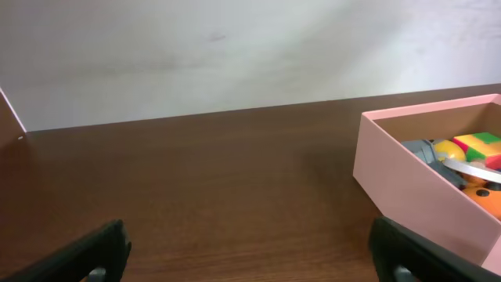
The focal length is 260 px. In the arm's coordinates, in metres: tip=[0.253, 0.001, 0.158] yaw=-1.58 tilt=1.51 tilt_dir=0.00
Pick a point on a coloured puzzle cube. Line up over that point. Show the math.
Coloured puzzle cube: at (479, 144)
Where the gripper would land: below the image
Offset right in the image: about 0.284 m
Offset up in the image: about 0.217 m
Image right, in the arm's axes = (cos(yaw), sin(yaw)) = (cos(-1.58), sin(-1.58)) = (-0.009, -1.000)
Image up, in the arm's axes = (-sin(yaw), cos(yaw)) = (1.000, -0.009)
Move = offset right * image right + offset up * image up = 0.284 * (-0.009, -1.000) + 0.217 * (1.000, -0.009) = (0.214, -0.286) m
Goal = tip + move = (0.253, 0.001) + (0.214, -0.286) = (0.467, -0.285) m
Length of the move = sqrt(0.214^2 + (-0.286)^2) = 0.357 m
Lined up to begin with (within 0.02 m)? 0.357 >= 0.02, so no
